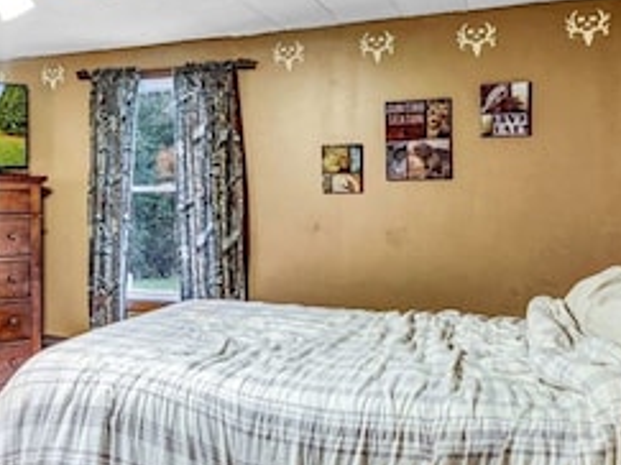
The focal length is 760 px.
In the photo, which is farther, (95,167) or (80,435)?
(95,167)

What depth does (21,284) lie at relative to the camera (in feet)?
15.0

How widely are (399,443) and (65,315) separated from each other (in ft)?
12.2

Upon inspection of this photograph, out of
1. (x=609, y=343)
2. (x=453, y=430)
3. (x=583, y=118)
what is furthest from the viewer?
(x=583, y=118)

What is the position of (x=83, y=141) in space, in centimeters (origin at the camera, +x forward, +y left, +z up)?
(507, 158, 63)

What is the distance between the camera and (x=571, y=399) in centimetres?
218

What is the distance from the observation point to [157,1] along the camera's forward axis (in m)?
3.78

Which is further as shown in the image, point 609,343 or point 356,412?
point 609,343

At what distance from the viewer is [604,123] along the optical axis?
4.40 metres

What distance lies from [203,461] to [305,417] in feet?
0.99

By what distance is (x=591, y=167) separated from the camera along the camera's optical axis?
4.44m

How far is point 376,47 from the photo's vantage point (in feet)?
15.1

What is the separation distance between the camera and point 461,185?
15.0 feet

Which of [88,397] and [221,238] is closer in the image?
[88,397]

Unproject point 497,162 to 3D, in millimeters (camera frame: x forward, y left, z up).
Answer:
(4531, -971, 399)

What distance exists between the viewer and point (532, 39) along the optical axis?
4439mm

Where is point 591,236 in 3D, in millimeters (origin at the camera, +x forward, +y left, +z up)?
(4471, -1404, -4)

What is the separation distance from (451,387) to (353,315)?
1270mm

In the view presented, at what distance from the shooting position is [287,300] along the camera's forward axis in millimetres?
4834

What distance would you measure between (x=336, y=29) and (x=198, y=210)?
4.57 feet

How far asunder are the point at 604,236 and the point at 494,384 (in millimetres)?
2410

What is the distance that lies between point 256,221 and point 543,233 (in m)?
1.59

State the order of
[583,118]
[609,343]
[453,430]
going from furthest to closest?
[583,118] → [609,343] → [453,430]
